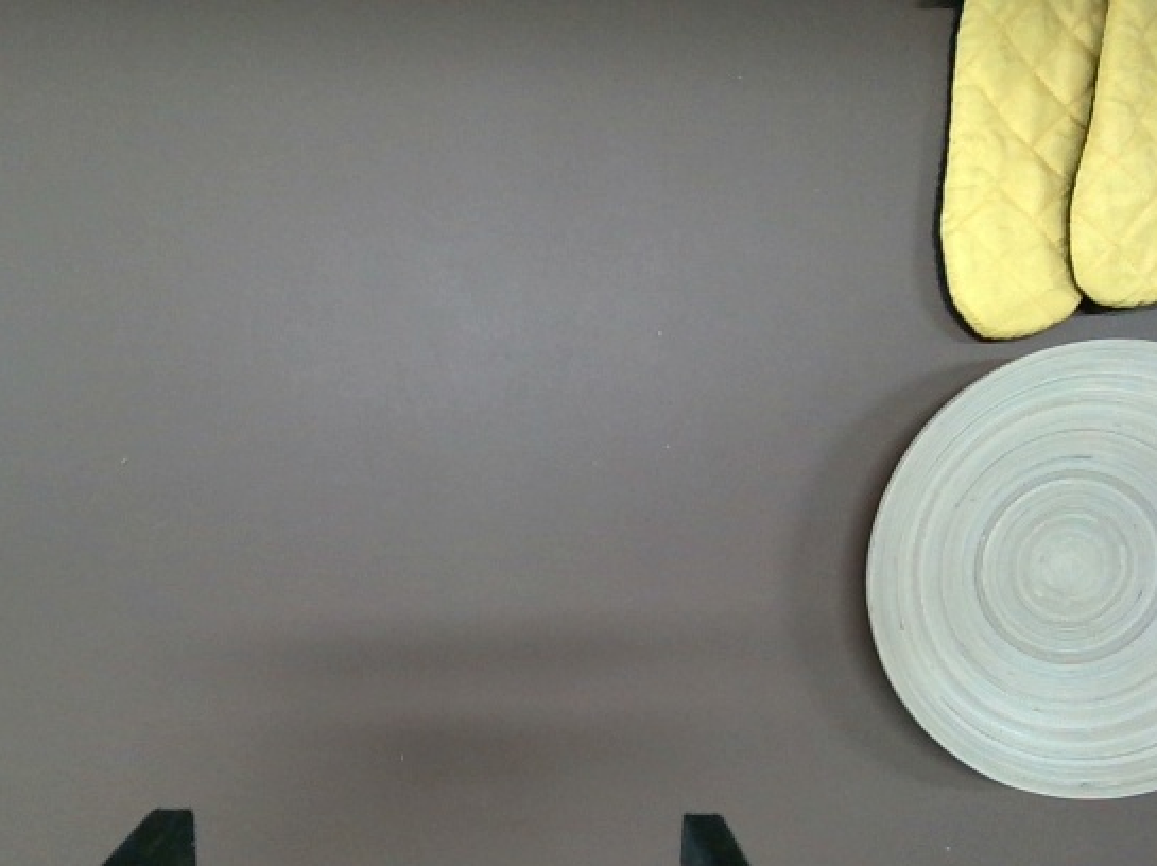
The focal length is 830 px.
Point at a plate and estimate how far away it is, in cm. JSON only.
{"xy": [1020, 540], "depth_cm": 54.0}
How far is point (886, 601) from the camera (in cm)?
53.8
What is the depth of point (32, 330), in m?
0.55
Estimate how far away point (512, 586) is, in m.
0.56
